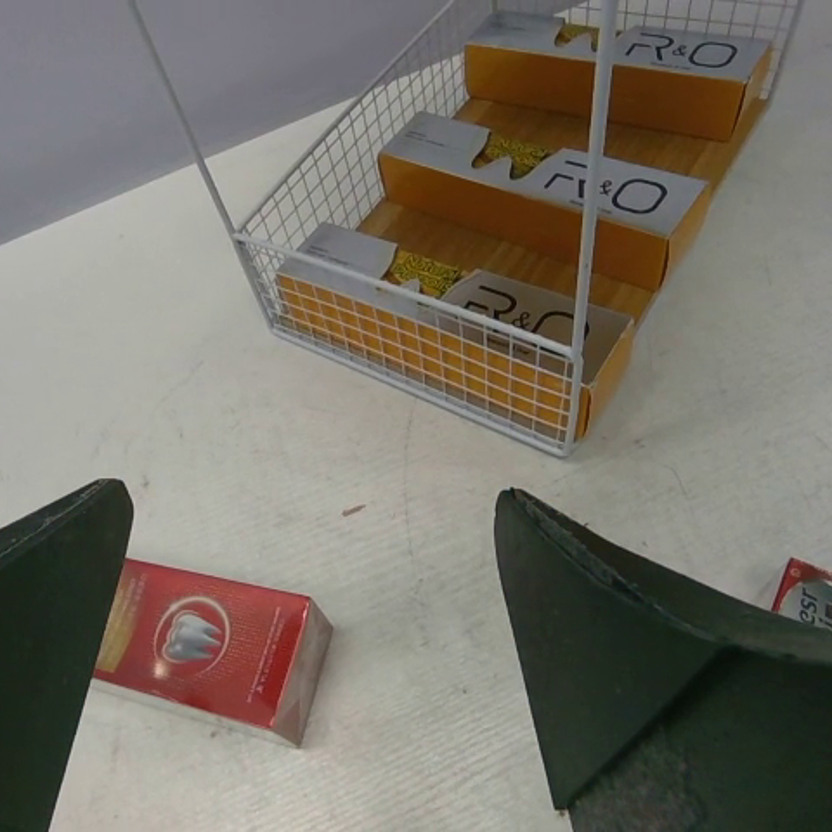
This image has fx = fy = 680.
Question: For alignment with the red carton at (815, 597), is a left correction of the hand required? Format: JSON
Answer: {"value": false}

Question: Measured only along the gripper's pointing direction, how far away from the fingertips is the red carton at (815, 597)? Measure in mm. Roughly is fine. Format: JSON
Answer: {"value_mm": 28}

